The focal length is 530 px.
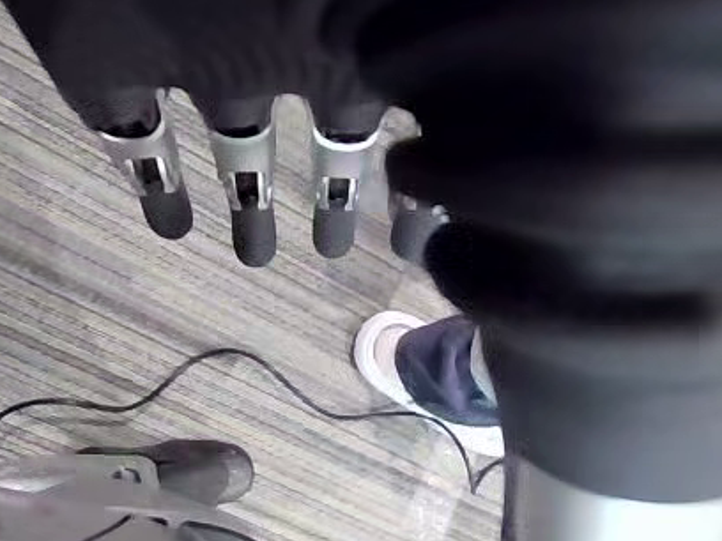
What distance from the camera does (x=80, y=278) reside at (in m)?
0.53

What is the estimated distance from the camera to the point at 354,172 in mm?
163

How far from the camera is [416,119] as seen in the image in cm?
7.0

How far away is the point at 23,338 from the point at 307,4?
22.05 inches

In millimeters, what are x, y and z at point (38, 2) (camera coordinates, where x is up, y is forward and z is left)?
(37, 75, 45)

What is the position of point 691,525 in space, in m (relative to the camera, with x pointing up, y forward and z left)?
(-0.034, 0.074, -0.044)

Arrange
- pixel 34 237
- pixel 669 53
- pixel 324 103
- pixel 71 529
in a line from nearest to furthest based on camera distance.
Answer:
1. pixel 669 53
2. pixel 324 103
3. pixel 71 529
4. pixel 34 237

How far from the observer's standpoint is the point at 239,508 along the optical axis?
1.852 feet

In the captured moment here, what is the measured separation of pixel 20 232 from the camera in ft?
1.68

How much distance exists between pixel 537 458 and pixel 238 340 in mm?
523

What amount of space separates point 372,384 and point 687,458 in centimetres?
54.8

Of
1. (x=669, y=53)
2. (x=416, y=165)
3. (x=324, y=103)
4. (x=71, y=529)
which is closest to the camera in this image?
(x=669, y=53)

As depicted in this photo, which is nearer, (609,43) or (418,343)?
(609,43)

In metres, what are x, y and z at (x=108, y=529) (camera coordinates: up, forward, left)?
(-0.083, 0.160, 0.080)

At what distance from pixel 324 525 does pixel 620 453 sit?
23.35 inches

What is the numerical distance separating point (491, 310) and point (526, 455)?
0.96 inches

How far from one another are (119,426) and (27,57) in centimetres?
37.7

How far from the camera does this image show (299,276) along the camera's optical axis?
59.2 cm

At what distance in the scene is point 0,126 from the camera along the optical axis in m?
0.51

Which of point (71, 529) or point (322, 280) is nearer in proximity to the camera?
point (71, 529)

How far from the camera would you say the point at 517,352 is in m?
0.07

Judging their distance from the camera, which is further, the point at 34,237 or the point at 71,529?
the point at 34,237

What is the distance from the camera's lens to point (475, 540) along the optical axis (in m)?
0.64
